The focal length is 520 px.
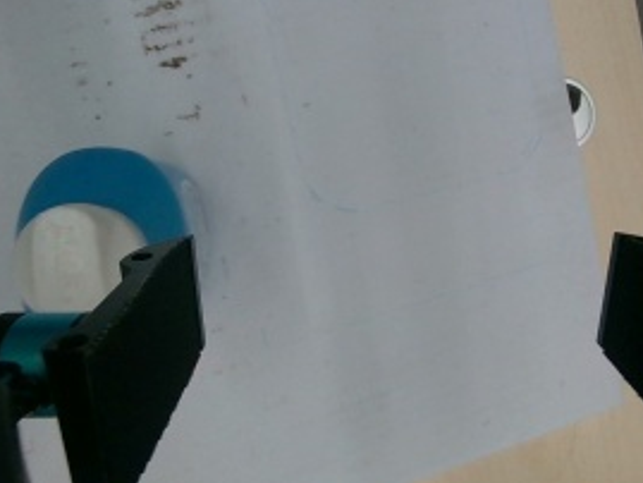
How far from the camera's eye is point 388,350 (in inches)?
14.15

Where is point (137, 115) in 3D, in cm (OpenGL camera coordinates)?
(-11.2, 7.7, -32.1)

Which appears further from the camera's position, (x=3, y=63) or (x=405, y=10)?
(x=405, y=10)

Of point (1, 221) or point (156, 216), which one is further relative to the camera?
point (1, 221)

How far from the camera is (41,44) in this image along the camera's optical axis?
309 mm

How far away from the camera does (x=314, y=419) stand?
0.353m

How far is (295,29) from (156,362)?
0.293m

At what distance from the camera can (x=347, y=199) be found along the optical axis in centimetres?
34.8

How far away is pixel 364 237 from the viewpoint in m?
0.352

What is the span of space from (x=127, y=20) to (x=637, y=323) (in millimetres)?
321

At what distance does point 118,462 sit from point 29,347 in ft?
0.068

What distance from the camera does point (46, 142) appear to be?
0.313 m

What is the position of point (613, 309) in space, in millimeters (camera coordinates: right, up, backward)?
(57, -13, -98)

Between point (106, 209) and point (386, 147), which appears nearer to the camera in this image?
point (106, 209)

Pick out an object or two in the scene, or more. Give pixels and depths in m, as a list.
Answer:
- bottle [96,225]: 0.134 m

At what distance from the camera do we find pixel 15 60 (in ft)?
1.009

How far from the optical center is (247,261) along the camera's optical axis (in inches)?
13.35

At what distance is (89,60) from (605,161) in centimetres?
37.8
